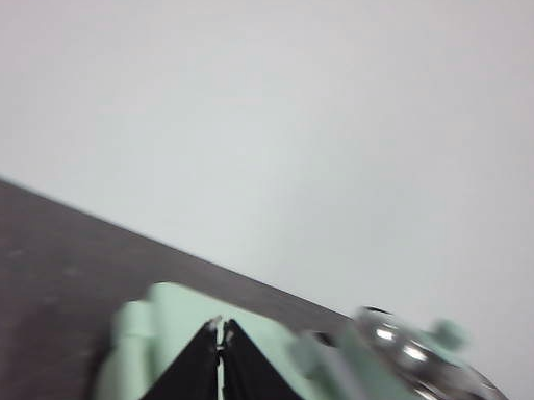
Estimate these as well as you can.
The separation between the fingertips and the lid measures 14.8 inches.
